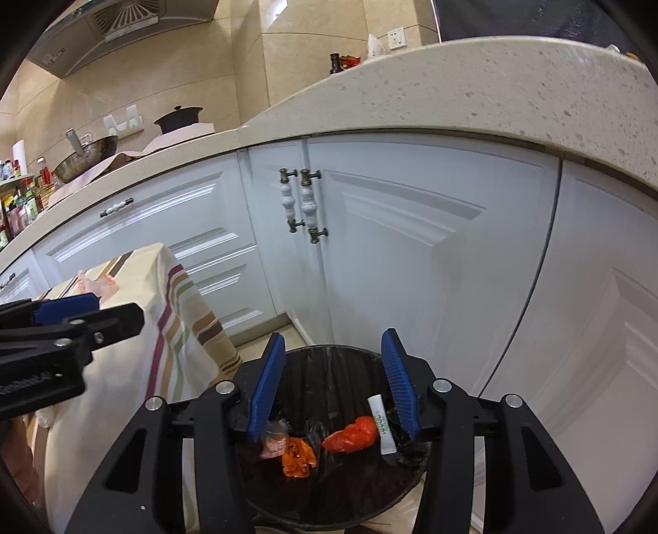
Given the point at (x=327, y=378) and the point at (x=175, y=143), the farther one from the lens is the point at (x=175, y=143).
Between the point at (x=425, y=284) and the point at (x=403, y=374), the one closer to the camera is the point at (x=403, y=374).
From the point at (x=175, y=143) to the point at (x=519, y=256) it is 33.9in.
